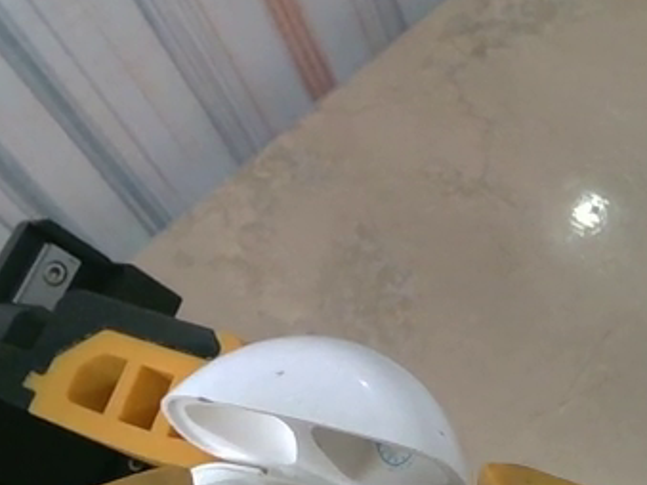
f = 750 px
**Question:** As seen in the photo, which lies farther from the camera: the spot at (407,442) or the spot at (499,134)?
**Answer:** The spot at (499,134).

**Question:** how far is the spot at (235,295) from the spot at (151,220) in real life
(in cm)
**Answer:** Approx. 18.9 cm.

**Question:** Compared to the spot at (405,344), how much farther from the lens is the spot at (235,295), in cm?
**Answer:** Approx. 8.6 cm.

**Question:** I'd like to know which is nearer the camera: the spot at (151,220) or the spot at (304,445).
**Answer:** The spot at (304,445).

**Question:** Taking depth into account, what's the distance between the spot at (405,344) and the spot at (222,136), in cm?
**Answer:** Approx. 33.5 cm.

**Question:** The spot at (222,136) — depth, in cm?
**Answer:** Approx. 76.4 cm.

